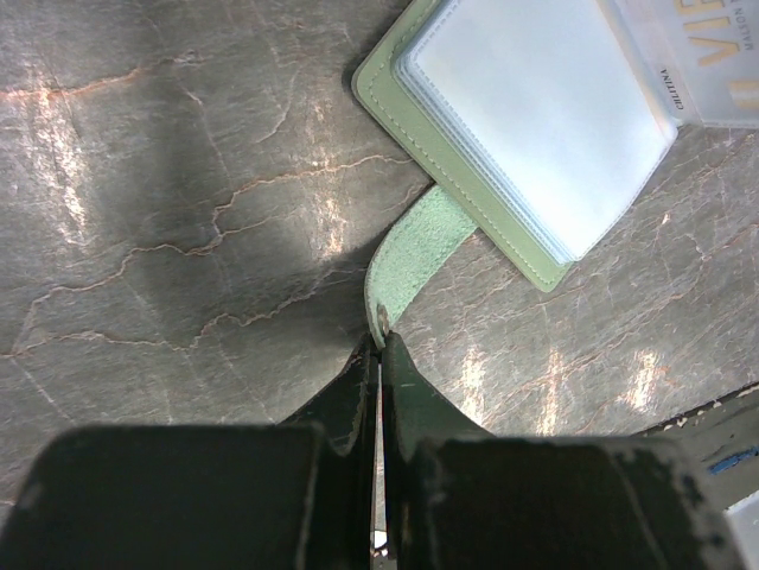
The estimate for the length of the pale green strap is 4.4 cm.
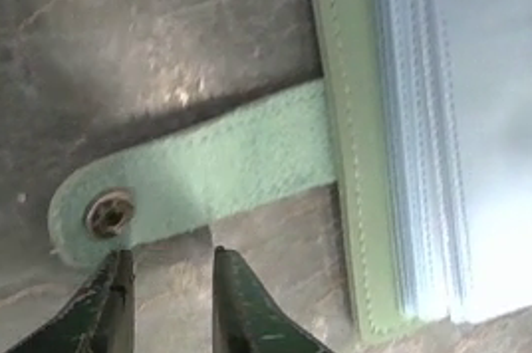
The estimate for the length of the strap at 263,151 is 5.7 cm.
